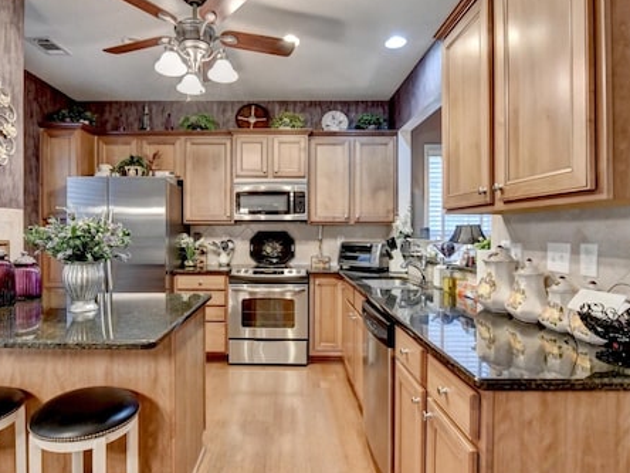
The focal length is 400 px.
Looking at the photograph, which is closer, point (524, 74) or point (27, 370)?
point (524, 74)

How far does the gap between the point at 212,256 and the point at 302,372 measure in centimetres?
168

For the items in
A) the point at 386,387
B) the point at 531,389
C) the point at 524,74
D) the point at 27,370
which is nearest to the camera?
the point at 531,389

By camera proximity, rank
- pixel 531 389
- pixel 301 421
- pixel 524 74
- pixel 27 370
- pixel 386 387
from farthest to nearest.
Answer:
pixel 301 421
pixel 386 387
pixel 27 370
pixel 524 74
pixel 531 389

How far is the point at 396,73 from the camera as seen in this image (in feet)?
12.0

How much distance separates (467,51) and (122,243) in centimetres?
187

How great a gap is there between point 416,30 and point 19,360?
10.1 ft

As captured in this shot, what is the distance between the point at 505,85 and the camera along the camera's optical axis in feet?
4.87

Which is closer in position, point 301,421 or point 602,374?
point 602,374

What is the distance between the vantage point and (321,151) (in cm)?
420

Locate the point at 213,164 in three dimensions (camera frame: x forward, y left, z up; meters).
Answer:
(4.17, 1.09, 0.78)

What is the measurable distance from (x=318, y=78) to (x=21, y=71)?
2.39 m

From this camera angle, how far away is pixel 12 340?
4.74 feet

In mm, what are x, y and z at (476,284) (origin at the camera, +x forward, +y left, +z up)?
(2211, -876, -261)

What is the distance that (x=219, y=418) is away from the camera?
9.01 feet

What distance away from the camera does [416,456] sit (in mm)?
1621

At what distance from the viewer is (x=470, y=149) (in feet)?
5.87

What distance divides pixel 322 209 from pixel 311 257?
1.97 feet

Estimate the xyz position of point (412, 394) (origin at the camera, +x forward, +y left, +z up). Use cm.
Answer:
(167, -40, -65)

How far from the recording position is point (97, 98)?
14.2 ft

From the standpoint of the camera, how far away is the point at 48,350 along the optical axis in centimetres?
162

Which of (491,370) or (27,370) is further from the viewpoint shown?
(27,370)

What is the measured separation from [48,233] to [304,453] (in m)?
1.82
